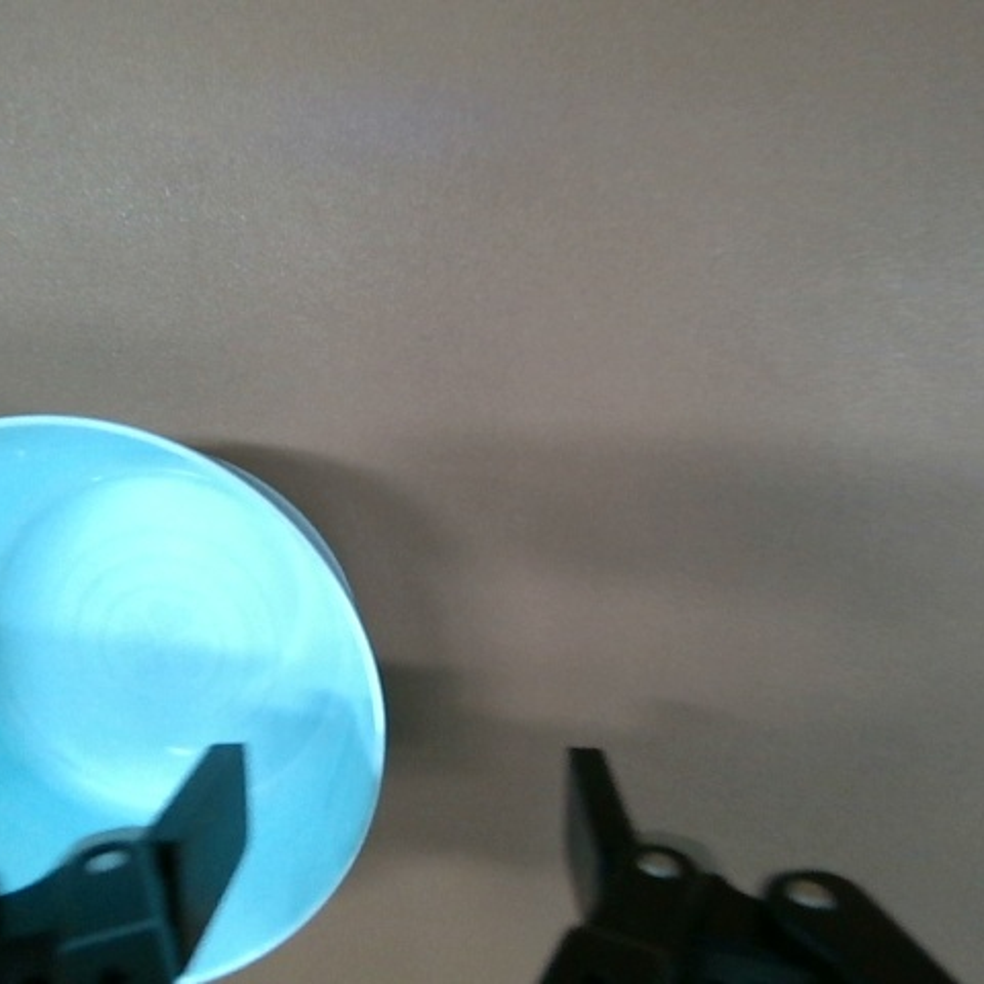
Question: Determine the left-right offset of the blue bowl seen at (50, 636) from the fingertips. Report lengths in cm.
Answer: Left 8.7 cm.

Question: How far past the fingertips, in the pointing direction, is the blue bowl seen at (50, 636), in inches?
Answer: 1.1 in.

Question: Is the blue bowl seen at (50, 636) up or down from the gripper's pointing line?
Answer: Up.

